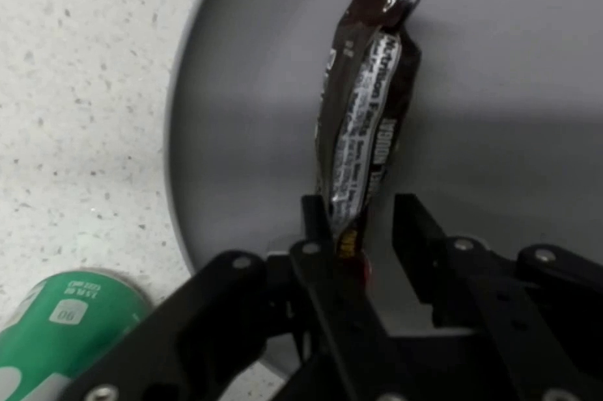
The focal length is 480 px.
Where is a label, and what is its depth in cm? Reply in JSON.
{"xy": [364, 134], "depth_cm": 15.4}
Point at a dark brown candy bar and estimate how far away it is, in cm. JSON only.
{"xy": [376, 54], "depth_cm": 14.2}
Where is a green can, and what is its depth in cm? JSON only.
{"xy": [83, 308], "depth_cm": 17.9}
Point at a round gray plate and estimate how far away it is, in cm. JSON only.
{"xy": [544, 153], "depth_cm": 19.1}
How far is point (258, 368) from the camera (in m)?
0.234
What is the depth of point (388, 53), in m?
0.142
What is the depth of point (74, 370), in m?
0.154
